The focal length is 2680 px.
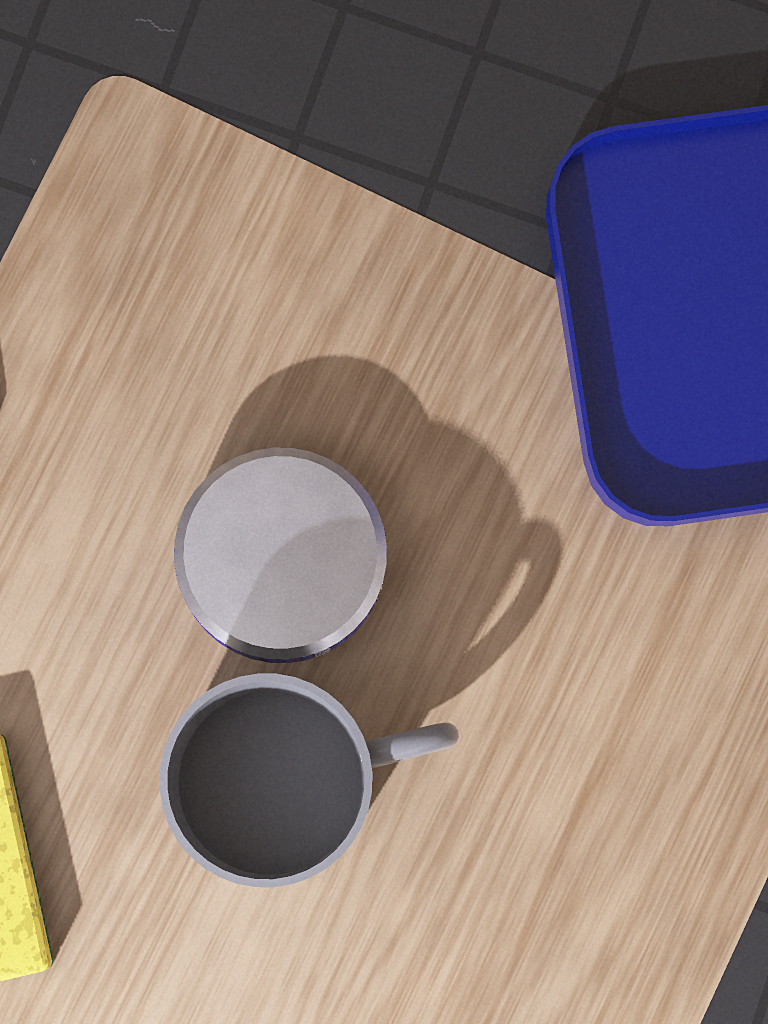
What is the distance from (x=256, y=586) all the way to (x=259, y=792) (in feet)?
0.285

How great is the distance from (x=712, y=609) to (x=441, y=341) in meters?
0.157

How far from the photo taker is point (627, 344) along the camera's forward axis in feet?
3.647

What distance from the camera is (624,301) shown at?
1.114 metres

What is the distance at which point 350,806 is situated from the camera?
3.565ft

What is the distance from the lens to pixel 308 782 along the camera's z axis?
1.087 m

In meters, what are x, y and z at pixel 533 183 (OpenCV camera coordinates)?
(0.063, -0.137, 1.122)

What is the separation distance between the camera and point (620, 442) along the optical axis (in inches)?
43.58

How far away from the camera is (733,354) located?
1.112 metres

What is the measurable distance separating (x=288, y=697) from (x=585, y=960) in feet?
0.527

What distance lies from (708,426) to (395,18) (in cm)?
21.6

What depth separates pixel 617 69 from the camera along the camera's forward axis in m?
1.129

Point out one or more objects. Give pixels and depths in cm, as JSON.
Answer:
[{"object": "mug", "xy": [275, 778], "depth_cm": 108.7}]

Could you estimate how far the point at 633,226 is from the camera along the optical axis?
1.117 meters

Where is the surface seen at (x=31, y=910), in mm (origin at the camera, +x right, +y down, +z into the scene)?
(-139, 157, 1059)
